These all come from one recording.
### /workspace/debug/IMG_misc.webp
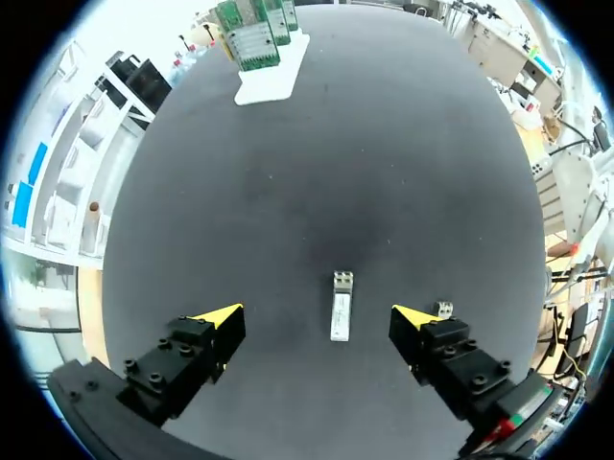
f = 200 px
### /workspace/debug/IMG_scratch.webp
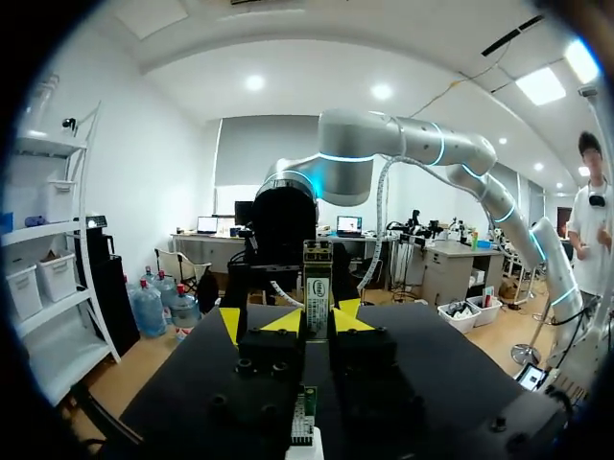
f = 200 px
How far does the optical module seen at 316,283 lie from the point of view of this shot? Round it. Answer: 10 centimetres
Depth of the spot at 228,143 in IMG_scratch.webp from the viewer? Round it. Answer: 280 centimetres
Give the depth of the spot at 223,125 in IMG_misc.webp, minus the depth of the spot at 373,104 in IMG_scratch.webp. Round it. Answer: -203 centimetres
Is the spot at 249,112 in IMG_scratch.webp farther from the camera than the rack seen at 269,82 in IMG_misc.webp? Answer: yep
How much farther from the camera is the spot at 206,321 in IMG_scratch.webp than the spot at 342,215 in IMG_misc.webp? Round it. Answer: 27 centimetres
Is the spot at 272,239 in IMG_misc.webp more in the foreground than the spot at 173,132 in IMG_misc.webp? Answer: yep
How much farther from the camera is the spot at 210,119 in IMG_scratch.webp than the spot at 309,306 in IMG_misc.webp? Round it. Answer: 245 centimetres
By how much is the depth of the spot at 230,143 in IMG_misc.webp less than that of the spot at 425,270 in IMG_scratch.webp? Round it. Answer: 168 centimetres
